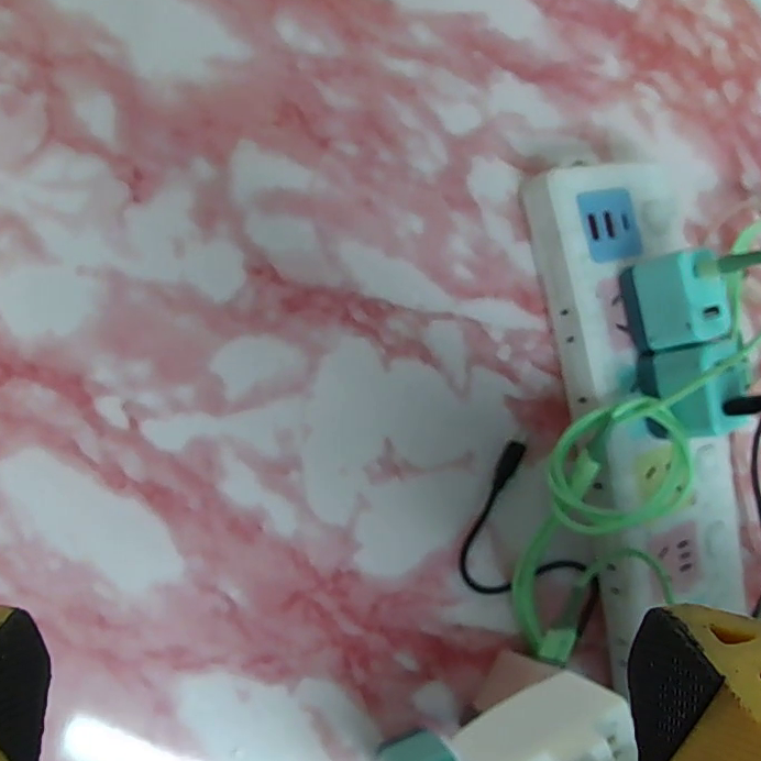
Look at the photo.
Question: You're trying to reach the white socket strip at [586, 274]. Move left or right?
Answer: Confirmed: right.

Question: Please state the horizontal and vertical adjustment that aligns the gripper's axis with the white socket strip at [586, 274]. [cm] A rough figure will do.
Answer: The gripper should go 13 centimetres to the right and 6 centimetres down.

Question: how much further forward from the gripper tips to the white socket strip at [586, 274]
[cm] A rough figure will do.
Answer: 23 centimetres along the approach axis.

